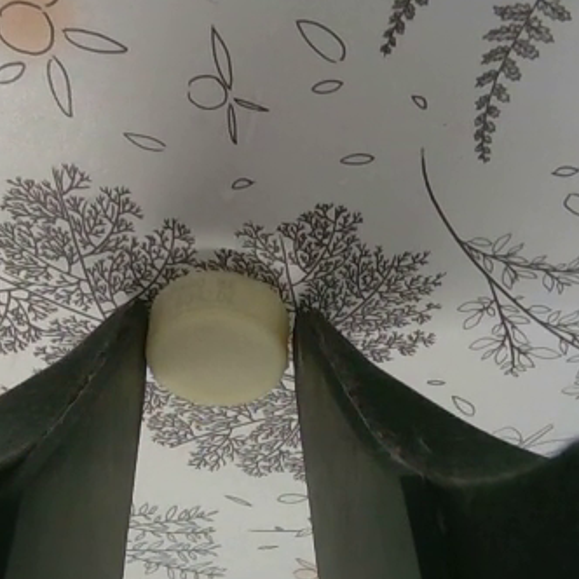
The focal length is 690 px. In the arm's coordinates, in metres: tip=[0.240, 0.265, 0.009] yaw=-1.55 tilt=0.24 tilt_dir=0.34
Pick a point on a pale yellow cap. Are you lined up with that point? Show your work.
Pale yellow cap: at (217, 344)
Where the gripper would land: (218, 320)
Error right in the picture: about 0.000 m
Error up in the picture: about 0.004 m
Picture right, in the arm's axes = (cos(yaw), sin(yaw)) = (cos(-1.55), sin(-1.55)) = (0.021, -1.000)
Picture up, in the arm's axes = (-sin(yaw), cos(yaw)) = (1.000, 0.021)
Move = error right * picture right + error up * picture up = 0.000 * (0.021, -1.000) + 0.004 * (1.000, 0.021) = (0.004, 0.000) m
New position = tip + move = (0.240, 0.265) + (0.004, 0.000) = (0.244, 0.265) m
Distance to move = sqrt(0.004^2 + 0.000^2) = 0.004 m
Lined up (within 0.02 m)? 0.004 < 0.02, so yes
